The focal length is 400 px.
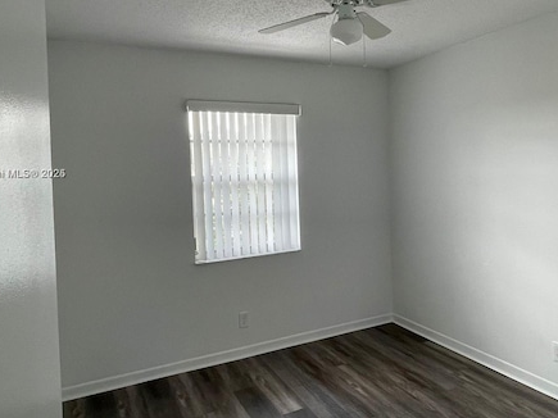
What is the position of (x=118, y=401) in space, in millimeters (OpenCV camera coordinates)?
(-1071, 1293, 2940)

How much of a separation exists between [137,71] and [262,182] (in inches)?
51.1

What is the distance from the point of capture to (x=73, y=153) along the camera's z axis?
290cm

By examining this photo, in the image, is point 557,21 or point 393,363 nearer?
point 557,21

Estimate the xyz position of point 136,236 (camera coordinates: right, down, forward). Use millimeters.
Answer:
(-1048, 193, 3109)

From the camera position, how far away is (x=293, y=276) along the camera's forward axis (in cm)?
362

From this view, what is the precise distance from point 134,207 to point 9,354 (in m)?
2.40

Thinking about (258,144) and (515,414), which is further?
(258,144)

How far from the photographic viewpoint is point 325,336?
12.3 ft

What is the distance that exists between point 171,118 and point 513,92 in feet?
8.30

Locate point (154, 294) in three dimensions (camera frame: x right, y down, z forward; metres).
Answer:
(-0.93, 0.63, 3.19)

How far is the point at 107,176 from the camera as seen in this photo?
118 inches

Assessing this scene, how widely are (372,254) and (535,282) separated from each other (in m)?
1.54

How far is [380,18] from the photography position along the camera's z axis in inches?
94.2

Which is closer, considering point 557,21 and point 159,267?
point 557,21

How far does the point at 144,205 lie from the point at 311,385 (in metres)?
1.80

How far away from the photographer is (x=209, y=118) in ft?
10.6

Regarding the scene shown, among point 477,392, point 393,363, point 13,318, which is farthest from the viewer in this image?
point 393,363

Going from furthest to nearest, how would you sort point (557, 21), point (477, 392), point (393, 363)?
point (393, 363) > point (477, 392) > point (557, 21)

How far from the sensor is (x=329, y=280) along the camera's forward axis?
376 cm

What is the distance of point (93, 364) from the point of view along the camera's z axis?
10.1 ft

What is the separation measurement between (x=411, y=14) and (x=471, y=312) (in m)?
2.30

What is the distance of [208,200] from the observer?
3.29 meters
